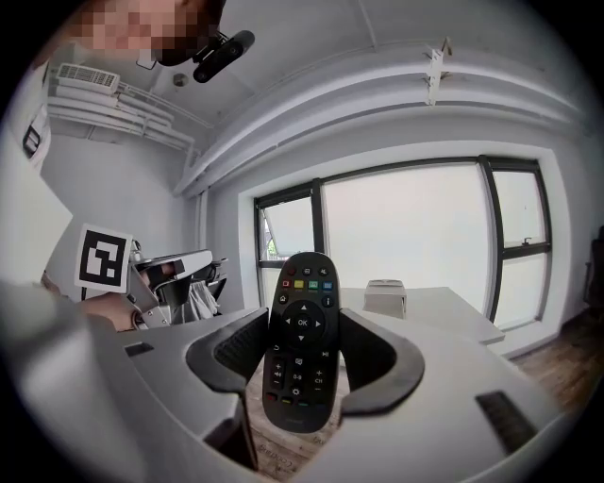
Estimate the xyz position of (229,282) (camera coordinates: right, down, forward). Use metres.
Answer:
(-0.972, 0.556, 1.697)

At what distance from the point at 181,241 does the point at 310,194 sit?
6.787 ft

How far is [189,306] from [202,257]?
0.823m

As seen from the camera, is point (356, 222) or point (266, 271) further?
point (266, 271)

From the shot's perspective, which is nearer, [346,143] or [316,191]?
[346,143]

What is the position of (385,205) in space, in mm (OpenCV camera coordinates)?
(739, -317, 1176)

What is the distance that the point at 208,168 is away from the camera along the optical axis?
4.450 feet

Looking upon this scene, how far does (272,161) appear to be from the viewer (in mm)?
1369

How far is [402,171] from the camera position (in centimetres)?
109.0

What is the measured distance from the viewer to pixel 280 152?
1280 millimetres

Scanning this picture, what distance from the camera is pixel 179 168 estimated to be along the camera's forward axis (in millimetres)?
1729

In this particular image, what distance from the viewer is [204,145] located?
6.220 ft

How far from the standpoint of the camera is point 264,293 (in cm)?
182.1

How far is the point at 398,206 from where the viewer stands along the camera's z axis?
3.673 ft

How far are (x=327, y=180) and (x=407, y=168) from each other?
0.774 meters

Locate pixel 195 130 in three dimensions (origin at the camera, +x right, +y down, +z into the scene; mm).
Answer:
(-1864, -1884, 1730)

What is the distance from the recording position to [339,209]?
1387mm

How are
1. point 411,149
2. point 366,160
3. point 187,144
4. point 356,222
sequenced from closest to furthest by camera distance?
point 411,149
point 366,160
point 356,222
point 187,144

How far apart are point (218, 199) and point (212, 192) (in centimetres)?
21.9

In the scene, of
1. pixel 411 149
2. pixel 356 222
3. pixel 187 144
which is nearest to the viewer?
pixel 411 149

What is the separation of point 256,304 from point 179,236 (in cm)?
157.7

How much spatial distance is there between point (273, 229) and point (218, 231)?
788 mm

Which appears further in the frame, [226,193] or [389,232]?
[226,193]
